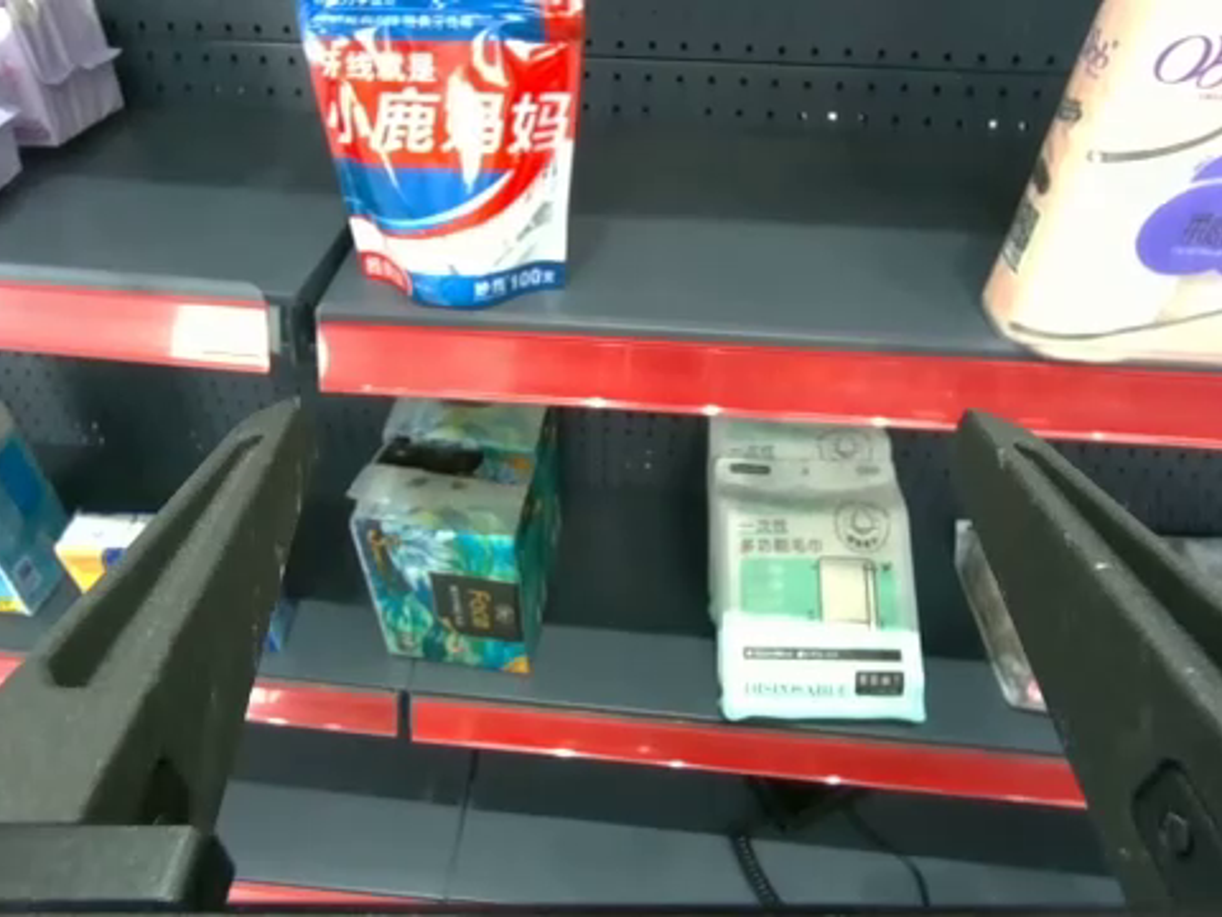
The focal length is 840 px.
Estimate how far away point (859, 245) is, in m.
0.55
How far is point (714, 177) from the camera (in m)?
0.63
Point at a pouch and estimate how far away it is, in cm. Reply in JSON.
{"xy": [441, 141], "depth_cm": 46.1}
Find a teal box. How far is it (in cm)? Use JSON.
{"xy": [454, 533], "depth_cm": 69.0}
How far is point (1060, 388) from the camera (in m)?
0.45
